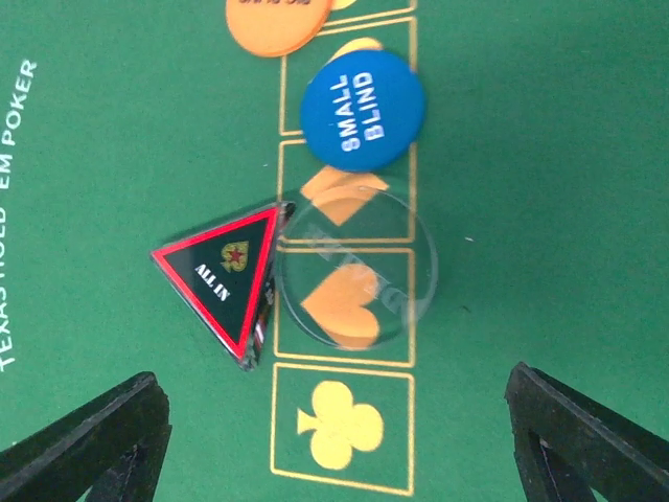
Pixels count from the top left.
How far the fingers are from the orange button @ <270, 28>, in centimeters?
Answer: 15.3
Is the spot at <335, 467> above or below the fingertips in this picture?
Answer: Below
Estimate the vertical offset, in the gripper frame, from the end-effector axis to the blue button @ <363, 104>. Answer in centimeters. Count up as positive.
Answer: 5.4
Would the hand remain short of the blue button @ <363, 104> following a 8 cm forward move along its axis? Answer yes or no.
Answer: Yes
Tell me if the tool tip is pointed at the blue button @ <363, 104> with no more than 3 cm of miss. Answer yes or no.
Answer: No
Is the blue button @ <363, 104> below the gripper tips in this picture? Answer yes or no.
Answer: No
